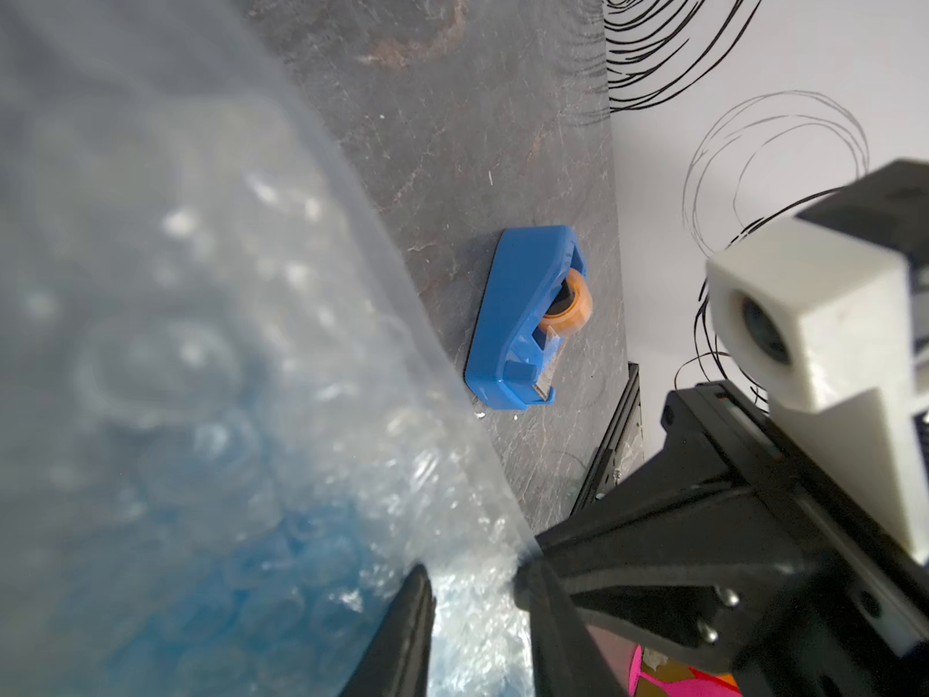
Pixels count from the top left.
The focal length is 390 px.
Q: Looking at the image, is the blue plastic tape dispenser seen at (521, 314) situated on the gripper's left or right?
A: right
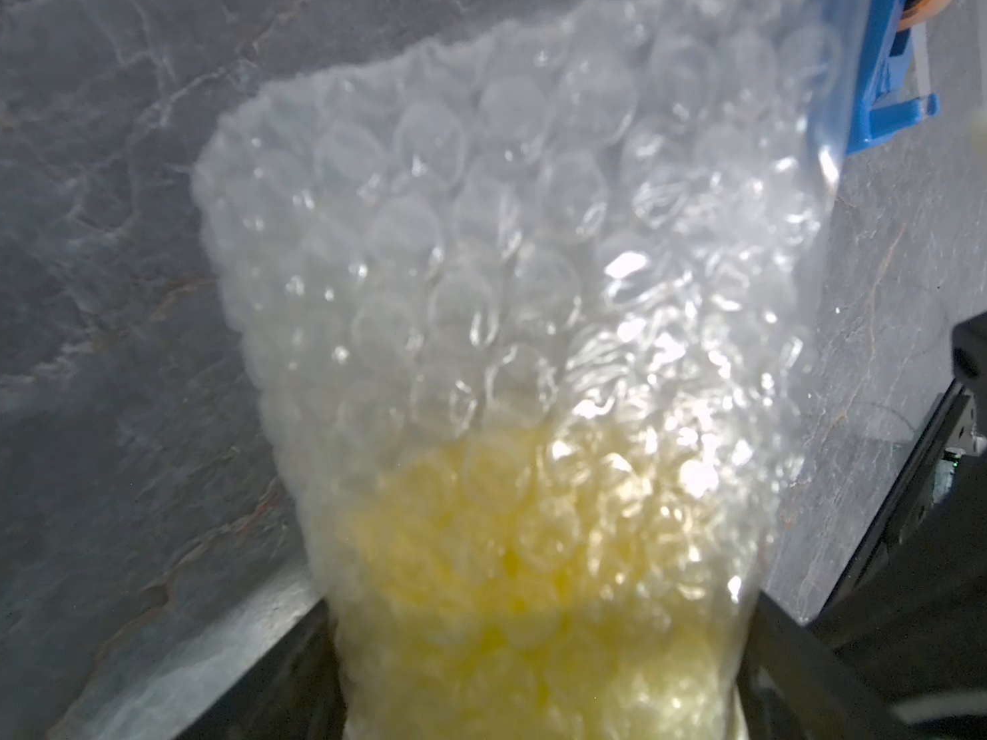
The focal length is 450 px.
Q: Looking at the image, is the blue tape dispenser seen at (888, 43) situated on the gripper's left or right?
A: right
